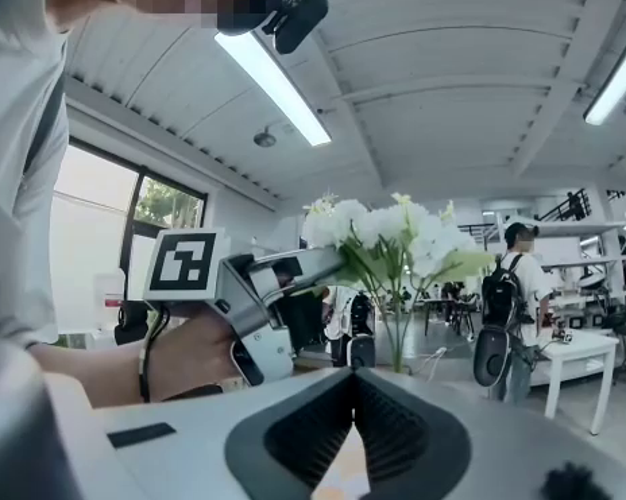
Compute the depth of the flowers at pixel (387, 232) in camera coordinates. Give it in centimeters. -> It's roughly 19.4 centimeters from the lens.
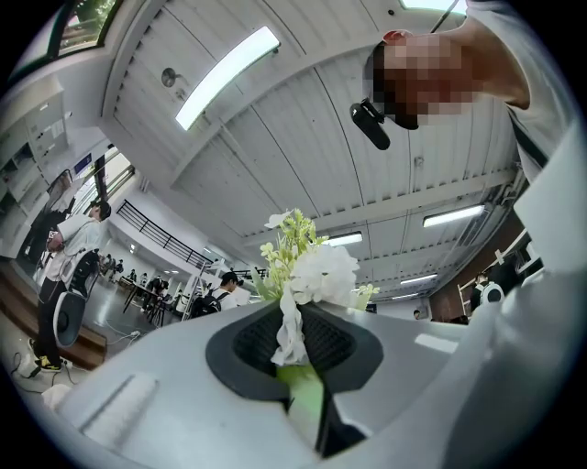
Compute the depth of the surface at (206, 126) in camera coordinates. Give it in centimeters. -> It's roughly 131.3 centimeters from the lens.
